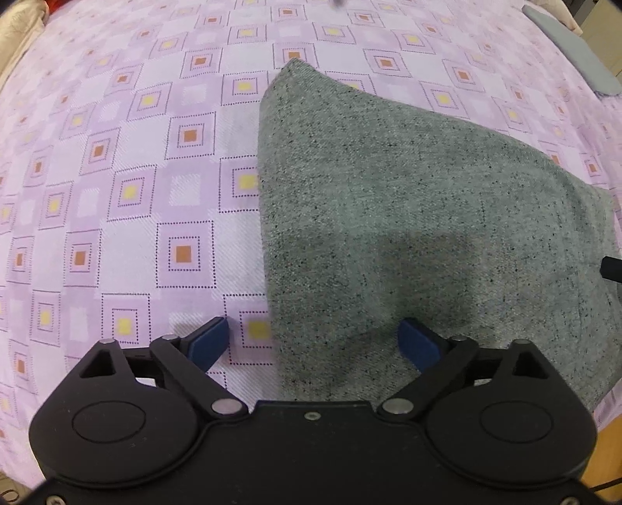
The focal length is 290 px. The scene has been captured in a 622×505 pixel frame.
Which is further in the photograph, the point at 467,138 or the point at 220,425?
the point at 467,138

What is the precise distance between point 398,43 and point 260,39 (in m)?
0.120

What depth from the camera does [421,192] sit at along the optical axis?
0.147m

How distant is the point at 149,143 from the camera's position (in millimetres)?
160

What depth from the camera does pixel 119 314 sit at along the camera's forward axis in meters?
0.137

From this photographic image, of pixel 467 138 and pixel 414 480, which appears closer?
pixel 414 480

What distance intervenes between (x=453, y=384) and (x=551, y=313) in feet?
0.403

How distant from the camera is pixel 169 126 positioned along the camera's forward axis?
16.5cm

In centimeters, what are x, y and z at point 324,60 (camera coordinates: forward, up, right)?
(18.8, 15.6, 0.8)

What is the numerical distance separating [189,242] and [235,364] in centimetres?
7.1

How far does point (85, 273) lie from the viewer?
13.8 cm

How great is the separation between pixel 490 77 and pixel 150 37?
328 mm

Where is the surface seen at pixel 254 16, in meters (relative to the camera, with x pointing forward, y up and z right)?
(0.194, 0.227, -0.055)

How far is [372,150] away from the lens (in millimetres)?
153

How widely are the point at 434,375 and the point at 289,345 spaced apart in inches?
2.98

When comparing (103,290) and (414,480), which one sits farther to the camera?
(103,290)

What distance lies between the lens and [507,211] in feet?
0.472

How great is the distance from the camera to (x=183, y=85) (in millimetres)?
173

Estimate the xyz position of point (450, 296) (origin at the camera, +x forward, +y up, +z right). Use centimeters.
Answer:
(13.9, -1.8, 7.1)

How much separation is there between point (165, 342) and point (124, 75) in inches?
9.08

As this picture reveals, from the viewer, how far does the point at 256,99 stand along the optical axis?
0.577 feet
